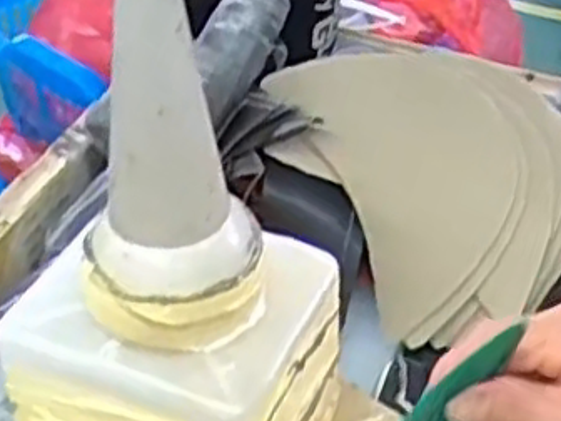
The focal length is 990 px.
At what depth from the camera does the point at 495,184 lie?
0.56 metres

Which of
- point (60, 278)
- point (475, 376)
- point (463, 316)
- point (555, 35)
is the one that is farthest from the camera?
point (555, 35)

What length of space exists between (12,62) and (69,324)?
634 millimetres

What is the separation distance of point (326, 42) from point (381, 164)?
5.11 inches

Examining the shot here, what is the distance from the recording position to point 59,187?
1.968 feet

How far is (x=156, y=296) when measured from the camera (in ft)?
1.19

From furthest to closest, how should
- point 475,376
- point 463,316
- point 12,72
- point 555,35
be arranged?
point 555,35 → point 12,72 → point 463,316 → point 475,376

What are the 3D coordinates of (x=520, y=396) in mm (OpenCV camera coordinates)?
(89, 69, 366)

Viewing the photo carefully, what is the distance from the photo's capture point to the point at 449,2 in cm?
108.0

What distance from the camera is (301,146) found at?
1.899 ft

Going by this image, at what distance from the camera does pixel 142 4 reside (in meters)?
0.32

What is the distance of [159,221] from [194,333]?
4.6cm

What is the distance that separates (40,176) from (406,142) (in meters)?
0.22

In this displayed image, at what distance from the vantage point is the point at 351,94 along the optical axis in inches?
21.92

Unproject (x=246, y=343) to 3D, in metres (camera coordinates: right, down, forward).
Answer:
(-0.013, 0.052, 0.382)

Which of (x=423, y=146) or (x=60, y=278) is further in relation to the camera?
(x=423, y=146)

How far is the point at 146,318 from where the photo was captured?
0.36 m

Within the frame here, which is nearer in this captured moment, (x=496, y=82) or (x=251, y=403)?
(x=251, y=403)

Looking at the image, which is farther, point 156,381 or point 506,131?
point 506,131

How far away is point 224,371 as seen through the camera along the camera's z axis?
370 mm

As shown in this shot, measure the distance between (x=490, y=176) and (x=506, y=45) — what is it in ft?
1.91

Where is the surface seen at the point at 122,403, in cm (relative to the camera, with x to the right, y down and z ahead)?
(-6.1, 7.4, 37.8)

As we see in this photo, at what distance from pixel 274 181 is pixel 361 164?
2.09 inches
